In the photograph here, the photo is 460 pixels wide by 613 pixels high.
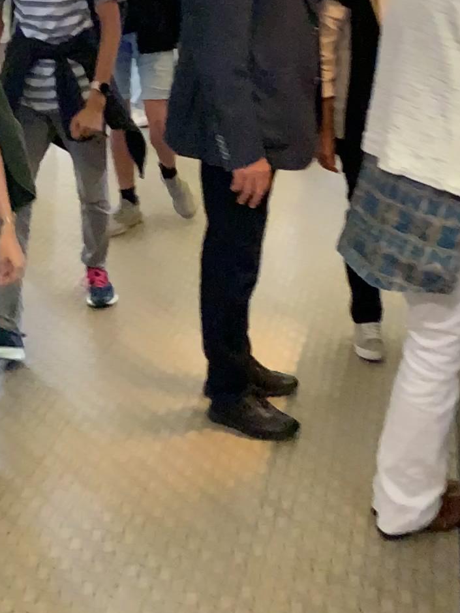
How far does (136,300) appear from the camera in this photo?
3.93 m

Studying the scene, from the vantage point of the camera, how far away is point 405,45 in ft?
6.90

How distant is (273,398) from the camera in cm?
319

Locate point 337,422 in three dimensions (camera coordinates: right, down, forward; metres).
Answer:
(0.32, 0.35, 3.10)

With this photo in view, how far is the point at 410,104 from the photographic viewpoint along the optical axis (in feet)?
6.94

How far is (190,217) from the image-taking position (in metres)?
4.67

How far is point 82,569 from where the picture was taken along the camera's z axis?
8.08ft

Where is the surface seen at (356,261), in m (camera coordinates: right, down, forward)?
(0.28, -0.10, 2.32)

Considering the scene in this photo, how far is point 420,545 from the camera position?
2536mm

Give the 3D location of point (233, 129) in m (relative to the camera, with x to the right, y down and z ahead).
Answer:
(0.01, -0.43, 2.54)

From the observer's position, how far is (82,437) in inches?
119

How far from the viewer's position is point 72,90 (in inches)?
134
